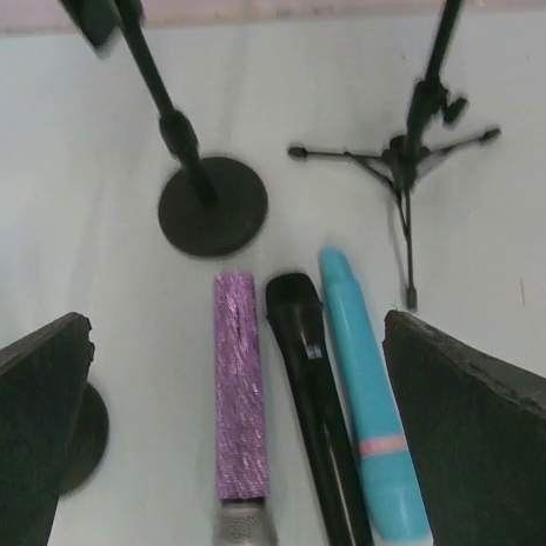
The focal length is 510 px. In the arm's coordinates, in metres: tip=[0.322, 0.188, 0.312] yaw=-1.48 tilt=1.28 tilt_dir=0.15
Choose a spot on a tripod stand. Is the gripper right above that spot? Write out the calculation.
Tripod stand: pixel (404, 154)
Spot straight below the gripper: (303, 416)
Offset right in the picture ≈ 0.094 m
Offset up in the picture ≈ 0.198 m
Picture right, in the arm's axes = (cos(yaw), sin(yaw)) = (cos(-1.48), sin(-1.48)) = (0.091, -0.996)
Picture up, in the arm's axes = (-sin(yaw), cos(yaw)) = (0.996, 0.091)
Move = offset right * picture right + offset up * picture up = 0.094 * (0.091, -0.996) + 0.198 * (0.996, 0.091) = (0.206, -0.076) m
New position = tip + move = (0.322, 0.188) + (0.206, -0.076) = (0.528, 0.112) m
Length of the move = sqrt(0.206^2 + (-0.076)^2) = 0.220 m
Lined up (within 0.02 m)? 0.220 >= 0.02, so no
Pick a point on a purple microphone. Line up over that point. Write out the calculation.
Purple microphone: pixel (241, 415)
Spot straight below the gripper: (303, 416)
Offset right in the picture ≈ -0.048 m
Offset up in the picture ≈ 0.001 m
Picture right, in the arm's axes = (cos(yaw), sin(yaw)) = (cos(-1.48), sin(-1.48)) = (0.091, -0.996)
Picture up, in the arm's axes = (-sin(yaw), cos(yaw)) = (0.996, 0.091)
Move = offset right * picture right + offset up * picture up = -0.048 * (0.091, -0.996) + 0.001 * (0.996, 0.091) = (-0.003, 0.048) m
New position = tip + move = (0.322, 0.188) + (-0.003, 0.048) = (0.319, 0.236) m
Length of the move = sqrt((-0.003)^2 + 0.048^2) = 0.048 m
Lined up already (within 0.02 m)? 0.048 >= 0.02, so no
